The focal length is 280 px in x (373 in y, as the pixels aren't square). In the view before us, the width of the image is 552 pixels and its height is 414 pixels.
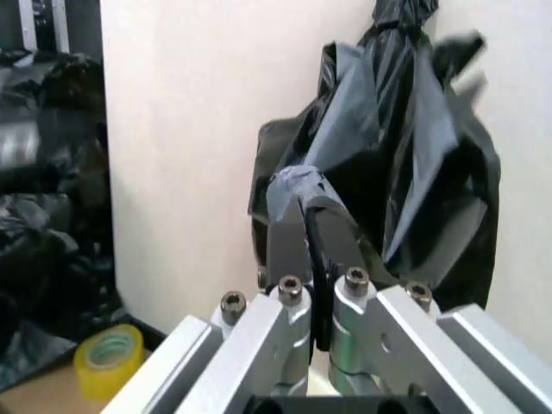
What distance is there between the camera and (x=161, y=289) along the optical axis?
67.3 centimetres

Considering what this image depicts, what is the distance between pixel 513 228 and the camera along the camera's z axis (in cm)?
36.2

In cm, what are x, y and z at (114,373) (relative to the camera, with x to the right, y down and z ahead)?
(-30.3, 23.8, 53.5)

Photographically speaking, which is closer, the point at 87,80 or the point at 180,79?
the point at 180,79

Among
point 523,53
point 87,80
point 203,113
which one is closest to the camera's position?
point 523,53

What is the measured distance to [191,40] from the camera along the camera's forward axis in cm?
52.0

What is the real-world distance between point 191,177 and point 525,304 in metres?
0.565

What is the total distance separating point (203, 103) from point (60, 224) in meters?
0.359

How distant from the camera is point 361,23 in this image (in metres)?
0.397

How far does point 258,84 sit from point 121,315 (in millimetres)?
564

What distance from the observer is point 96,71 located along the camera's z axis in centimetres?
80.3

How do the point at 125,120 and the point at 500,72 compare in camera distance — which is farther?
the point at 125,120

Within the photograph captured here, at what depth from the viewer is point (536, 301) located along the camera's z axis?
365 millimetres

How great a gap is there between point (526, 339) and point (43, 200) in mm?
850

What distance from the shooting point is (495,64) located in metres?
0.343

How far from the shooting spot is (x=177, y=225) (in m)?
0.616

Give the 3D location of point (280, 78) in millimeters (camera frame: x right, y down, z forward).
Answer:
(14, -159, 461)

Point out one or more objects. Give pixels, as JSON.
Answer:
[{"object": "bag", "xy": [404, 165]}]
